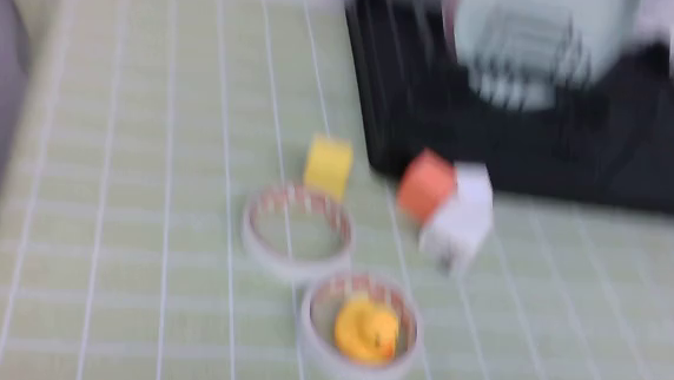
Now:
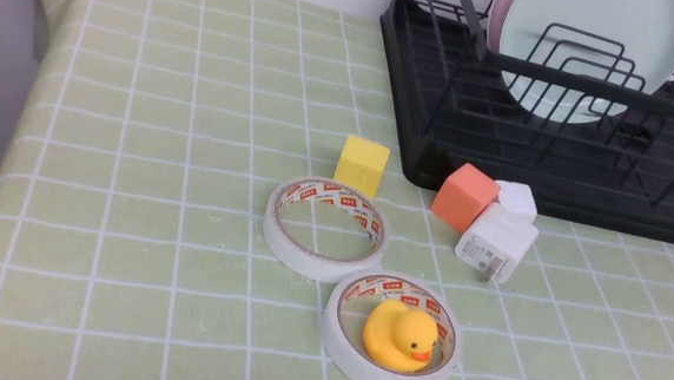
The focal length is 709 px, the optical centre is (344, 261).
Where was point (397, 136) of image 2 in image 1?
[363, 127]
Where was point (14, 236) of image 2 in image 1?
[16, 264]
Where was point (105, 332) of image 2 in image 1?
[104, 348]
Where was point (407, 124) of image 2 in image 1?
[372, 121]
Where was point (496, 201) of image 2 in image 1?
[455, 191]
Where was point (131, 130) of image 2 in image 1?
[114, 150]
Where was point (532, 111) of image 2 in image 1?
[489, 102]
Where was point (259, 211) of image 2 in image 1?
[237, 219]
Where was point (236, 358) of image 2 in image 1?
[221, 362]
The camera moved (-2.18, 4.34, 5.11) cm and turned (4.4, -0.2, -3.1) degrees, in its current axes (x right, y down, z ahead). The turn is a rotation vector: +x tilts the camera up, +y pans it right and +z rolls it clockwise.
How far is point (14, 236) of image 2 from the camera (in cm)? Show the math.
Same point in image 1: (16, 264)
Lens distortion: small
Corrected for the turn = (16, 264) rotated by (-4.4, 0.2, 3.1) degrees = (17, 301)
Shift in y = 301 - 236 = 65 px
Pixels from centre = 301 - 261 = 40 px
Depth = (focal length * move down - pixels from centre * move ahead) / shift = (709 * 4.34 - 40 * 5.11) / 65 = (3077.06 - 204.4) / 65 = 2872.66 / 65 = 44.2 cm
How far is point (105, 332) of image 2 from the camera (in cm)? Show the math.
Same point in image 1: (104, 348)
Lens distortion: small
Corrected for the turn = (104, 348) rotated by (-4.4, 0.2, 3.1) degrees = (98, 390)
Shift in y = 390 - 332 = 58 px
Pixels from centre = 390 - 261 = 129 px
Depth = (focal length * move down - pixels from centre * move ahead) / shift = (709 * 4.34 - 129 * 5.11) / 58 = (3077.06 - 659.19) / 58 = 2417.87 / 58 = 41.7 cm
